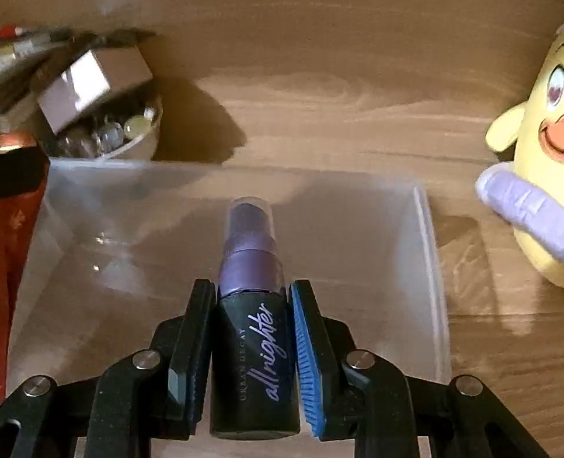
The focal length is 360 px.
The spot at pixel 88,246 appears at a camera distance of 0.243 meters.
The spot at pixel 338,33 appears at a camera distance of 0.240 meters.
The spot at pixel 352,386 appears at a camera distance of 0.075 meters.
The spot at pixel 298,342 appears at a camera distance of 0.098 meters.
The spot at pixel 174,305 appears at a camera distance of 0.213 meters.
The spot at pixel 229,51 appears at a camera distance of 0.262 meters.
